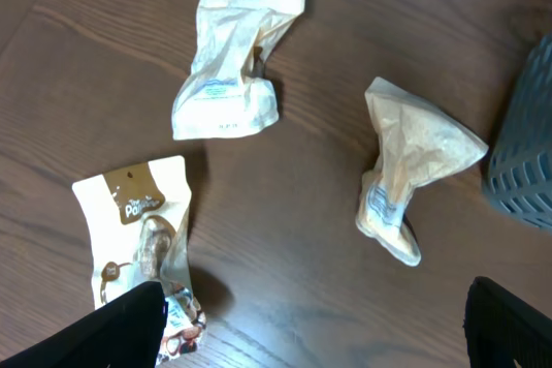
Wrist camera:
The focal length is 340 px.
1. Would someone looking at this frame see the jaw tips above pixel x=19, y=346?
Yes
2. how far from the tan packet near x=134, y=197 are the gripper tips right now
~349 mm
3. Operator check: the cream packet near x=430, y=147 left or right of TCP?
Right
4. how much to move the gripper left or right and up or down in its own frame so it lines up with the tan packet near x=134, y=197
Left by 187 mm, down by 116 mm
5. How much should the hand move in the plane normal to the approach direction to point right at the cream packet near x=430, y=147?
Right by 153 mm, down by 57 mm
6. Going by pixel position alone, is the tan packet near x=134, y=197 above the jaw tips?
Yes
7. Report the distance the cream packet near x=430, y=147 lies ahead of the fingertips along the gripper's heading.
~283 mm
